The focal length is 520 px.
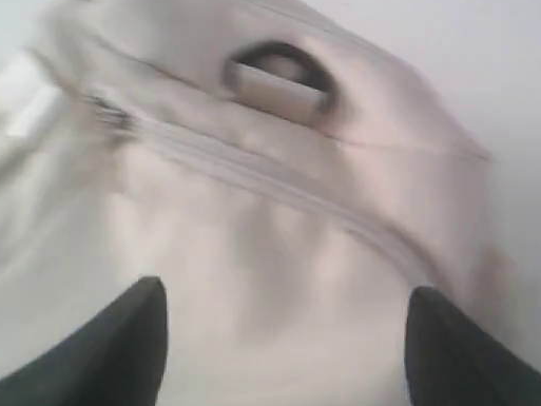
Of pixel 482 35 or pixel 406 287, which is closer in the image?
pixel 406 287

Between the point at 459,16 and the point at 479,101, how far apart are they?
0.234 ft

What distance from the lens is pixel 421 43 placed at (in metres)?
0.38

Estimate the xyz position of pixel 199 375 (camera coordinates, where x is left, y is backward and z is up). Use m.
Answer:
(0.032, -0.246, -0.080)

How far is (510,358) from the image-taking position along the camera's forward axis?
0.291 ft

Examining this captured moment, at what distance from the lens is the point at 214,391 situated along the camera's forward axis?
24.4cm

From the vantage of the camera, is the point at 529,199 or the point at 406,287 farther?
the point at 529,199

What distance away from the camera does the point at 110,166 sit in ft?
1.01

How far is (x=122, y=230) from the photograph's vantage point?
29.4 centimetres

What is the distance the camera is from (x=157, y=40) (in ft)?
0.72

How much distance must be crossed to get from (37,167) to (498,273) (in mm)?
290

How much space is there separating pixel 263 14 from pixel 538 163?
0.22 metres

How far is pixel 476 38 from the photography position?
373 millimetres

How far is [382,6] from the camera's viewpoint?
396mm

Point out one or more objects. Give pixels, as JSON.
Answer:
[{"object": "bag", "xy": [301, 226]}, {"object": "dark ring", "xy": [278, 70]}]

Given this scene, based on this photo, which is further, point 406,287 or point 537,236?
point 537,236

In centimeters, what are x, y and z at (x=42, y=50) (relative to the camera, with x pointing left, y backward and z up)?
(14.6, -34.0, 9.9)

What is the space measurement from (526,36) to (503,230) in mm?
145
